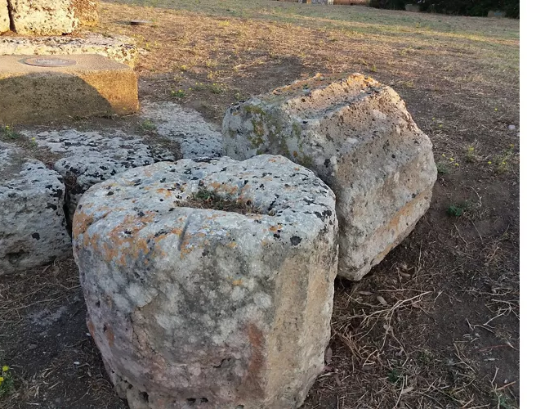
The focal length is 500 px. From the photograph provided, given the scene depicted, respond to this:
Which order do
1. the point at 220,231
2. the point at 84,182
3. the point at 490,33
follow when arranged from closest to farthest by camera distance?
the point at 220,231
the point at 84,182
the point at 490,33

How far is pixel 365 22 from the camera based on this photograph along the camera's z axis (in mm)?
10763

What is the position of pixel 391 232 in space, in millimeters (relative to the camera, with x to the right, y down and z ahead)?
(621, 147, 2670)

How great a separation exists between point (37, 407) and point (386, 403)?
4.81 ft

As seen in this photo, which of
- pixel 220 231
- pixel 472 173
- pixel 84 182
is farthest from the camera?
pixel 472 173

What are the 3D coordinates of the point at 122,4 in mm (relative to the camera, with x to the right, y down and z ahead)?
(-3057, -4087, 10185)

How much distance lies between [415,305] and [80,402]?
1688 millimetres

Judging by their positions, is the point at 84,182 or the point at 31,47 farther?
the point at 31,47

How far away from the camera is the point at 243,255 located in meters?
1.68

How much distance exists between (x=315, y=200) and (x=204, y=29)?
7.05 meters

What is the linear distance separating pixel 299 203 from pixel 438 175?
185 centimetres

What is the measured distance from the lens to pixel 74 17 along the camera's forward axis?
5.86m

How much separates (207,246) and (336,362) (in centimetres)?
103

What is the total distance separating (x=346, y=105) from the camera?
2749 mm

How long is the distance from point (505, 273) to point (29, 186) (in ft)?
8.81

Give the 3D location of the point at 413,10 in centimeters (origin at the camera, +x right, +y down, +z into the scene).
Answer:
(453, -626, 1655)

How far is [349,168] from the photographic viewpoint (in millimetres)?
2475

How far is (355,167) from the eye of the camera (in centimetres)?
250

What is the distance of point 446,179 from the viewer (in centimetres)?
347

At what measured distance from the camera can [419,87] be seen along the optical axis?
545 cm

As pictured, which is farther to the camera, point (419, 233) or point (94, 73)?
point (94, 73)

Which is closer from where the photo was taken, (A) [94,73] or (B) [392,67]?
(A) [94,73]

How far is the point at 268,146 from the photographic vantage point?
8.61 ft
